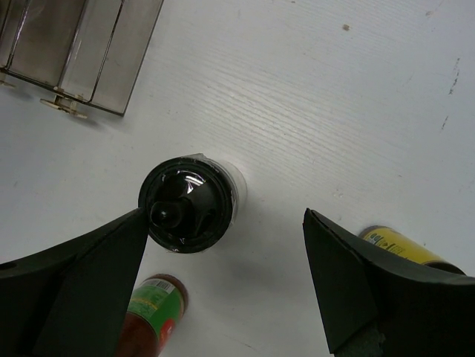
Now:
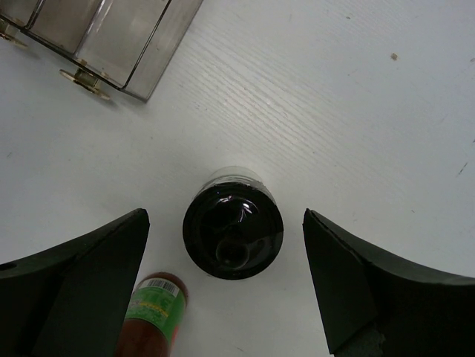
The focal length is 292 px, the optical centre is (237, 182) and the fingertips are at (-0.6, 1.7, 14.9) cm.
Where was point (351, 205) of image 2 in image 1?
[333, 180]
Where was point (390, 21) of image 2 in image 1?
out of view
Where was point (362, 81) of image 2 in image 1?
[319, 57]
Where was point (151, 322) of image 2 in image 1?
[137, 313]
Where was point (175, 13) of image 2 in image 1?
[128, 30]
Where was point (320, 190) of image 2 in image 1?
[297, 169]
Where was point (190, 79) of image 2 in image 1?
[158, 88]
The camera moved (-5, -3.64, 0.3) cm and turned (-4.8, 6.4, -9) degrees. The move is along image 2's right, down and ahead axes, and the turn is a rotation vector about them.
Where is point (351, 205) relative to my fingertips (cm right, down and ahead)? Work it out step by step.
Same point in image 1: (333, 180)
Lens distortion: small
Without the rotation = (333, 180) rotated by (4.8, -6.4, 9) degrees = (299, 168)
Shift in x = 299 - 351 = -52 px
Pixels from centre = 299 - 237 = 62 px
Depth = (focal length × move right - pixels from centre × move ahead) / shift = (292 × (-5) - 62 × 0.3) / (-52) = (-1460 - 18.6) / (-52) = -1478.6 / (-52) = 28.4 cm
Right of the camera = (x - centre x) × depth / focal length = (351 - 237) × 28.4 / 292 = 11.1 cm
Down from the camera = (y - centre y) × depth / focal length = (205 - 182) × 28.4 / 292 = 2.2 cm
From the fingertips = (right, down, depth) - fingertips = (11.1, 2.2, 28.4) - (-0.6, 1.7, 14.9) = (11.7, 0.5, 13.5) cm
Is that point where the fingertips would close? no
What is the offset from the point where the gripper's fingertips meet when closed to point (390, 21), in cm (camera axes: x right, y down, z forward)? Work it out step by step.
Same point in image 1: out of view, so can't triangulate
Estimated depth ≈ 26.3 cm
Right of the camera ≈ 13.9 cm
Down from the camera ≈ -14.7 cm
From the fingertips = (right, down, depth) - fingertips = (13.9, -14.7, 26.3) - (-0.6, 1.7, 14.9) = (14.5, -16.4, 11.4) cm
Is that point where the fingertips would close? no
